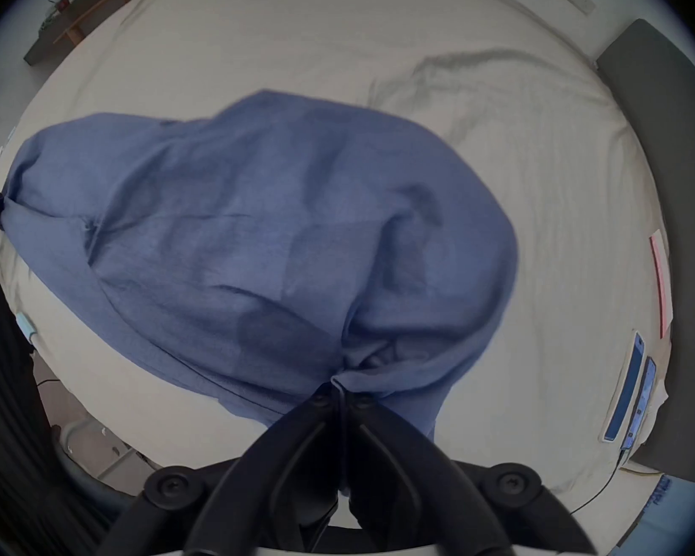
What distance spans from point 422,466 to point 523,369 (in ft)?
0.45

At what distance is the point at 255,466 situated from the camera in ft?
0.17

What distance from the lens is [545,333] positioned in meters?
0.14

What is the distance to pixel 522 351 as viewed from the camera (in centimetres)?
14.1

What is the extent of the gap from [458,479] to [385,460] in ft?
0.08

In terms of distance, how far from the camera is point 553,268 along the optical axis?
5.85 inches

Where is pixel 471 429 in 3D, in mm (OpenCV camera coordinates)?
(87, 104, 132)

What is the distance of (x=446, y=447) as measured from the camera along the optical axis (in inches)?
5.09

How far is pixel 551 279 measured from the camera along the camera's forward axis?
0.484 ft

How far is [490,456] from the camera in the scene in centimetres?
12.8

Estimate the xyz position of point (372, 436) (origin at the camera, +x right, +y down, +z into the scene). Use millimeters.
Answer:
(9, 53, 69)

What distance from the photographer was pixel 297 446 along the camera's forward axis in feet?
0.20

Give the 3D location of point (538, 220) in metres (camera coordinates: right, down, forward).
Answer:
(0.156, -0.048, 0.154)

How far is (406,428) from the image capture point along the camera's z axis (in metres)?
0.07
